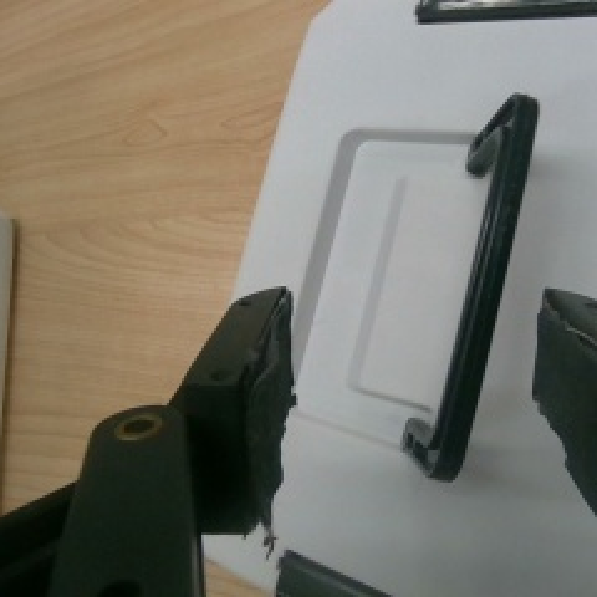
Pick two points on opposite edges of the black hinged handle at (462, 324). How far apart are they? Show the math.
True size ≈ 10.5 cm
Edges: (428, 473), (515, 95)
Apparent size = √((515 − 428)² + (473 − 95)²) = 388 px
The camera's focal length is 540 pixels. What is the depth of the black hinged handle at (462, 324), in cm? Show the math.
Distance from the camera = focal length × true size ÷ apparent size = 540 × 10.5 ÷ 388 = 14.6 cm
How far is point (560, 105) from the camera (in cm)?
18.4
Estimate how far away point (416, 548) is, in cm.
17.0
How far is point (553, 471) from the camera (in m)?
0.160
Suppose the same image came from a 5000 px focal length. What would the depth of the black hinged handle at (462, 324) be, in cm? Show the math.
Distance from the camera = focal length × true size ÷ apparent size = 5000 × 10.5 ÷ 388 = 135.3 cm
